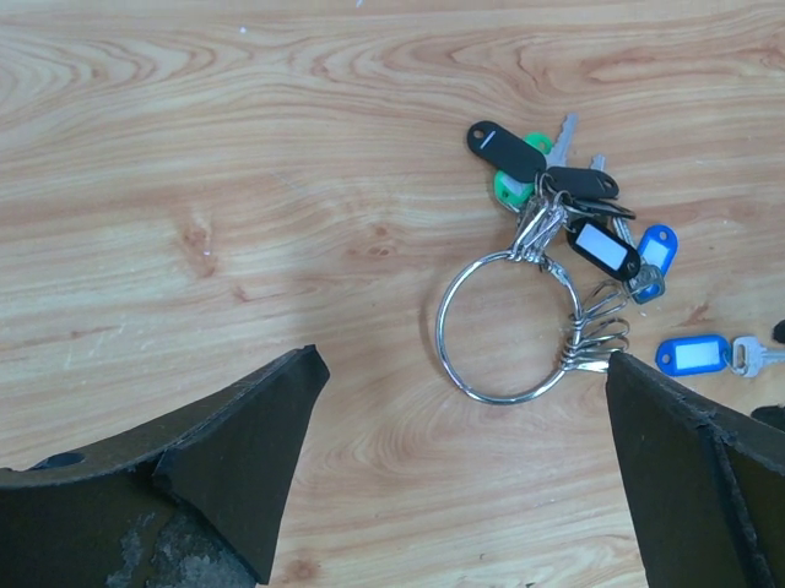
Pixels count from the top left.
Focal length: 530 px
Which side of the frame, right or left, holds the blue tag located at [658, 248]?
right

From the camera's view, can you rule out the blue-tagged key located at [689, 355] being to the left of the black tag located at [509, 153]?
yes

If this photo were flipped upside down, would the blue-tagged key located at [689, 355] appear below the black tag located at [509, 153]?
no

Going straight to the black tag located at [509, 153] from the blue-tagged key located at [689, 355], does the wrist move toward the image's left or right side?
left

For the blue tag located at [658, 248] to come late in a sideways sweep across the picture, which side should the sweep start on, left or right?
left

